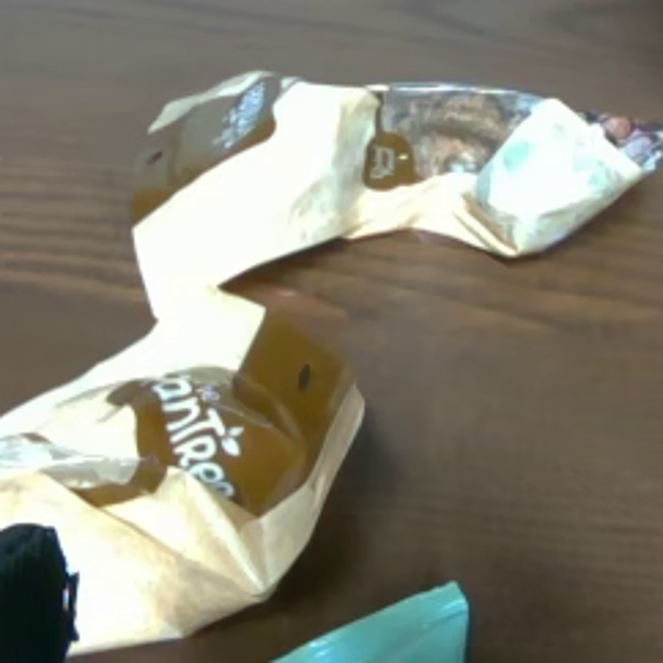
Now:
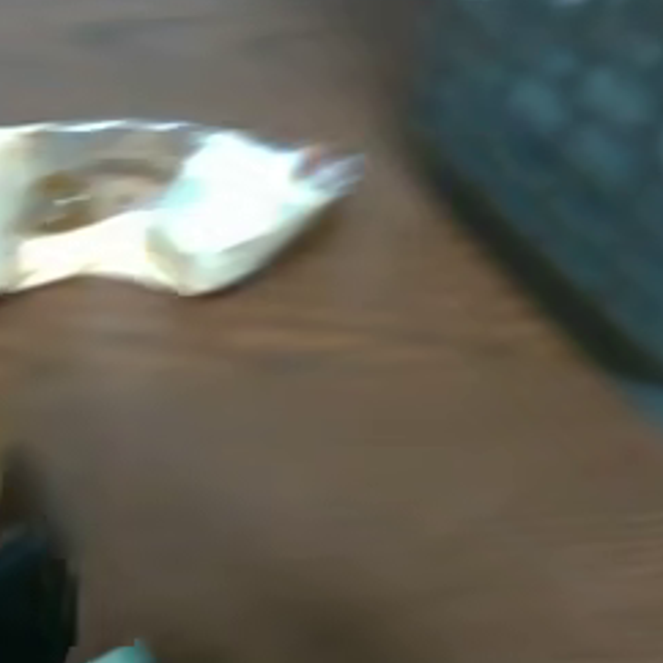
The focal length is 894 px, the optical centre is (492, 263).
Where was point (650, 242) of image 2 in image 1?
out of view
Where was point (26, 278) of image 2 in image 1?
[360, 227]
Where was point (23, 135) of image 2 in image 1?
[372, 93]
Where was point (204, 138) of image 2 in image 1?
[529, 104]
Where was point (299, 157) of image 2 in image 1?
[606, 129]
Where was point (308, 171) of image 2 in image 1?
[620, 143]
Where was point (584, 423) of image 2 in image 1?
out of view
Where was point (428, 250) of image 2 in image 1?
out of view
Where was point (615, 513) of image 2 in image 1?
out of view
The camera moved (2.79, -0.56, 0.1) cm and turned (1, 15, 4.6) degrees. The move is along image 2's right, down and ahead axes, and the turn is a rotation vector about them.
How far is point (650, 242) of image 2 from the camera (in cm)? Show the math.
Match in image 1: out of view, so can't triangulate
Depth by eye: about 29.7 cm
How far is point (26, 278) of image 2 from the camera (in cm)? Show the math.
Match in image 1: (360, 227)
Lens distortion: small
Without the rotation = (360, 227) rotated by (-1, -15, -4.6) degrees = (103, 262)
Disparity in x = 103 - 26 = 77 px
Pixels from centre = 103 - 492 = -389 px
Depth = (focal length * move right - pixels from centre * move ahead) / disparity = (894 * 2.79 - (-389) * 0.1) / 77 = (2494.26 - (-38.9)) / 77 = 2533.16 / 77 = 32.9 cm
